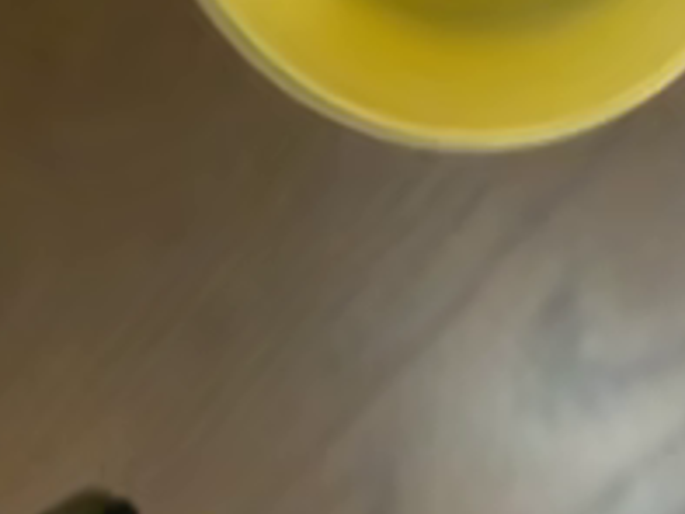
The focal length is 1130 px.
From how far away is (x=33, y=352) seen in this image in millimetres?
307

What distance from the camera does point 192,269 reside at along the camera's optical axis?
0.292 meters

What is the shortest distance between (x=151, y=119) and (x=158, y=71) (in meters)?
0.012

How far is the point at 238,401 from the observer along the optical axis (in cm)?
30.5

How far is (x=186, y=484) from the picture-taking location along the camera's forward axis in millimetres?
316

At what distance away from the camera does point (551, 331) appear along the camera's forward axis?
0.285 meters

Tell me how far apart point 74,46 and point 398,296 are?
97 mm

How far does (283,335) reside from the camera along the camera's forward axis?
29.6 centimetres

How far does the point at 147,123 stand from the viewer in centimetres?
27.9

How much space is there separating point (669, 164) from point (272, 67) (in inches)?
3.93

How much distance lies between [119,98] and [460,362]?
106mm

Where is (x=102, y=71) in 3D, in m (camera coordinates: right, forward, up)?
(-0.055, 0.276, 0.044)

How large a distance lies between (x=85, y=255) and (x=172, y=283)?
0.073ft

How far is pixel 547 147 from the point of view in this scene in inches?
10.54

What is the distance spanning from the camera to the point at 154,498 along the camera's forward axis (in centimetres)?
31.9

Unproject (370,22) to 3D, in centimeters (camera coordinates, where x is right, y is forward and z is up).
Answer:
(0.7, 25.2, 5.2)

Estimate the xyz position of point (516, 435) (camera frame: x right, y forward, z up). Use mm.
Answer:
(47, 298, -47)
